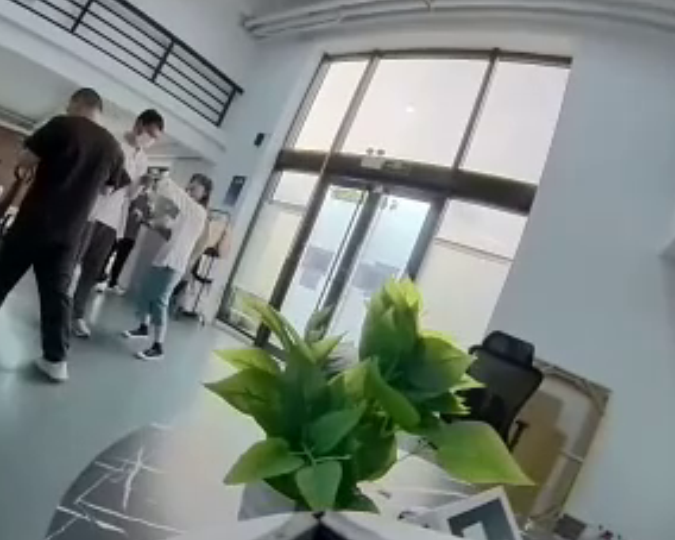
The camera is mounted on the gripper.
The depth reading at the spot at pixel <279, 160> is 5.41 m.
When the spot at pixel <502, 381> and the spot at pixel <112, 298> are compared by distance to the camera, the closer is the spot at pixel <502, 381>.
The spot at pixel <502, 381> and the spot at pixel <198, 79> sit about 5.82 m from each other.
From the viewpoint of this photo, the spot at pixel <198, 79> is 5.26 m away.
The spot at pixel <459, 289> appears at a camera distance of 3.63 m.
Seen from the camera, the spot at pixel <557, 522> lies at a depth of 2.09 m.
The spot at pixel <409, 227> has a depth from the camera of 4.13 m.
